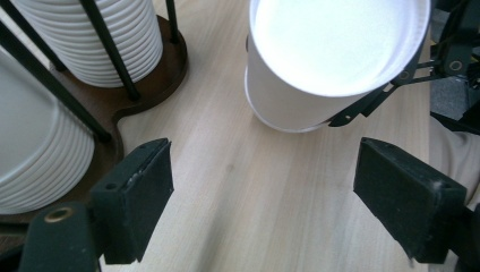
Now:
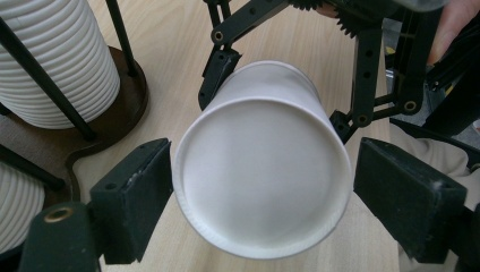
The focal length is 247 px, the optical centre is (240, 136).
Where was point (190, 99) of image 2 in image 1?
[228, 69]
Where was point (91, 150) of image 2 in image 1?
[134, 109]
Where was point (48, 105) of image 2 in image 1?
[102, 62]
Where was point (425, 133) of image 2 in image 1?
[462, 127]
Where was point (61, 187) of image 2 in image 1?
[108, 140]
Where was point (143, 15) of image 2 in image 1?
out of view
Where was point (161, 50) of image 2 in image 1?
[201, 20]
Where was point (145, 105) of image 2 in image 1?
[185, 72]
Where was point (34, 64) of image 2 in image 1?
[99, 17]
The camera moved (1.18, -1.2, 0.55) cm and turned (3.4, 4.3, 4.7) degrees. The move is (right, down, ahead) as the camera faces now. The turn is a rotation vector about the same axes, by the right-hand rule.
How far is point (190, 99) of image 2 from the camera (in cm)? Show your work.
Match in image 1: (228, 69)
Lens distortion: small
Without the rotation = (228, 69) rotated by (-3.4, -4.3, -4.7) degrees = (205, 86)
Shift in x = 205 - 190 = 15 px
Pixels from centre = 205 - 240 = -35 px
Depth = (focal length × move right - pixels from centre × move ahead) / shift = (247 × 1.18 - (-35) × 0.55) / 15 = (291.46 - (-19.25)) / 15 = 310.71 / 15 = 20.7 cm
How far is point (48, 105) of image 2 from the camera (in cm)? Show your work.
Match in image 1: (102, 62)
Lens distortion: small
Without the rotation = (102, 62) rotated by (-3.4, -4.3, -4.7) degrees = (74, 87)
Shift in x = 74 - 48 = 26 px
Pixels from centre = 74 - 240 = -166 px
Depth = (focal length × move right - pixels from centre × move ahead) / shift = (247 × 1.18 - (-166) × 0.55) / 26 = (291.46 - (-91.3)) / 26 = 382.76 / 26 = 14.7 cm
